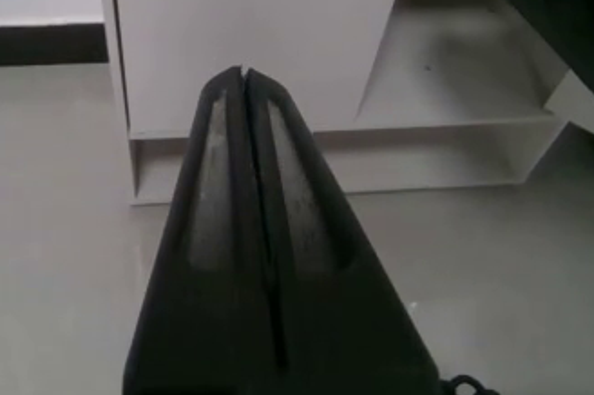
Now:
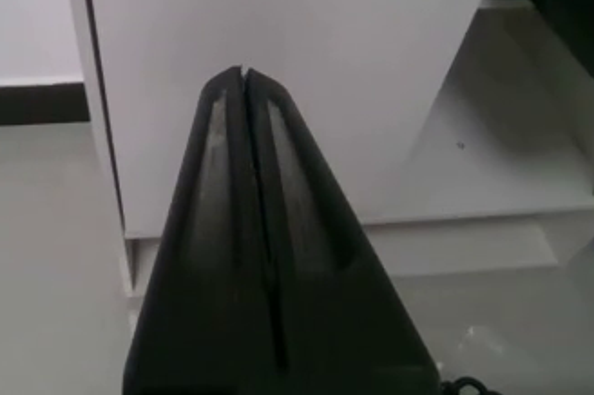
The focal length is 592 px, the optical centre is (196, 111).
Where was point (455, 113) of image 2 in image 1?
[418, 39]
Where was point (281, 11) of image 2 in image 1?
out of view
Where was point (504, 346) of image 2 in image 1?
[463, 246]
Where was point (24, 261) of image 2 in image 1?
[39, 177]
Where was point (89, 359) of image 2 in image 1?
[98, 256]
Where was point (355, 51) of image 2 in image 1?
out of view
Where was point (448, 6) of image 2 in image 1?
out of view
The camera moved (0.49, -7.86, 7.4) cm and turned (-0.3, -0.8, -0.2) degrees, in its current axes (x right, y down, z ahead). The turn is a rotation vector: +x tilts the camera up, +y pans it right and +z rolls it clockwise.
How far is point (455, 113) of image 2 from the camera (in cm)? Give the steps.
In image 1: (418, 39)
Lens distortion: small
With the camera's turn undone = (418, 39) rotated by (0.3, 0.8, 0.2) degrees = (428, 36)
Shift in y = 36 - 113 = -77 px
Pixels from centre = 36 - 111 = -75 px
Depth = (focal length * move down - pixels from centre * move ahead) / shift = (592 * (-7.86) - (-75) * 7.4) / (-77) = (-4653.12 - (-555)) / (-77) = -4098.12 / (-77) = 53.2 cm
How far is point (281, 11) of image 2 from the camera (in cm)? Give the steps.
In image 1: out of view, so can't triangulate
Estimated depth: about 31.3 cm
